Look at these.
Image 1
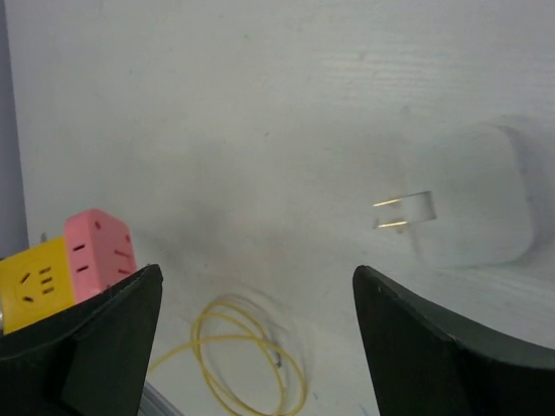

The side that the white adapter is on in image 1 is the right.
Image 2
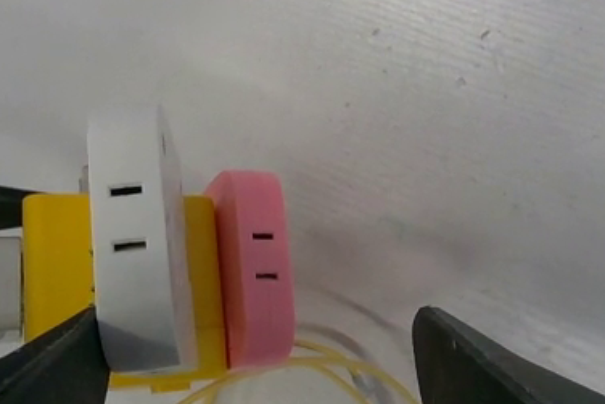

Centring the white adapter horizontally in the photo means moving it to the right.
